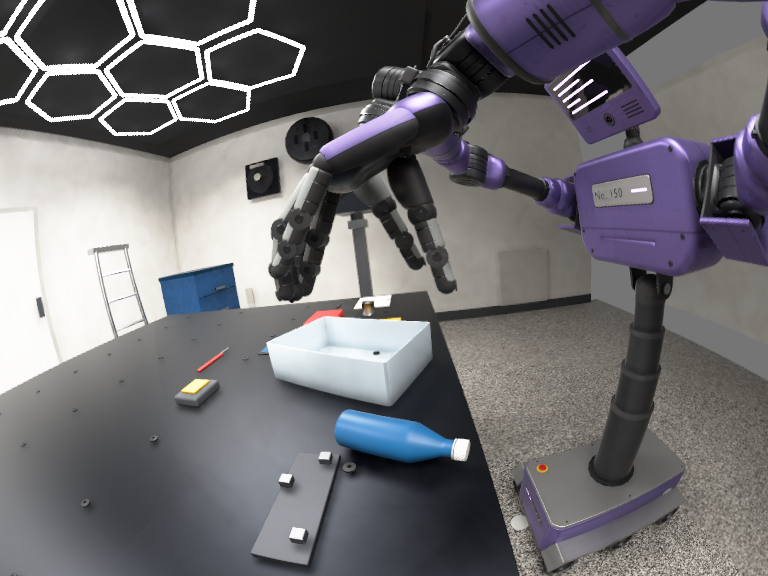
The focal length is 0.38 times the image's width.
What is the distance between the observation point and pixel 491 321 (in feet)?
11.60

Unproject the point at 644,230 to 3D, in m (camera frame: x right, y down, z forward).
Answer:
(0.648, -0.143, 0.519)

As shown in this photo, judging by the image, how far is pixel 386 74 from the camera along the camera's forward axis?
40.8 cm

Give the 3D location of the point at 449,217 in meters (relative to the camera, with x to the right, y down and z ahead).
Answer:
(0.823, -0.886, 3.564)

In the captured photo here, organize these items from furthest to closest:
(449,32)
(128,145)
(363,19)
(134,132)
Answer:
(128,145) → (134,132) → (449,32) → (363,19)

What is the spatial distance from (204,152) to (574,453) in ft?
17.12

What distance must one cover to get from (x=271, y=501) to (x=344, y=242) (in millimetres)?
3509

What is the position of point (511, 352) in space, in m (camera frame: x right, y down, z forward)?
(1.217, 0.616, 2.584)

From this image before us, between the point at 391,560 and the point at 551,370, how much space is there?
2.35 meters

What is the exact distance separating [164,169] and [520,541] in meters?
5.71

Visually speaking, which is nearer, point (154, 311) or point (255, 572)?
point (255, 572)

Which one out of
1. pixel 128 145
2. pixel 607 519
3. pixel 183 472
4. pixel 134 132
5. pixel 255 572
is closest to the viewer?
pixel 255 572

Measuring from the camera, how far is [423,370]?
745mm

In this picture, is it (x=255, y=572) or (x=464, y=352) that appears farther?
(x=464, y=352)

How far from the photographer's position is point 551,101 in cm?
311.6

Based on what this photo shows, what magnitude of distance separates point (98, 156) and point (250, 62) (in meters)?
2.44

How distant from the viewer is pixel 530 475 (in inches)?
34.64

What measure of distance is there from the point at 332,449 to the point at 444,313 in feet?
11.26

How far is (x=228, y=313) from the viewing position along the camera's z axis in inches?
67.89

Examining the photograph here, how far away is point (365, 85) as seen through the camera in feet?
9.55

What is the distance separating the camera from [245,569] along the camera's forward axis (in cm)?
21.3

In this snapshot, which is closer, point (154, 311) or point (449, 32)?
point (449, 32)

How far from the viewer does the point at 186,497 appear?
0.32 metres
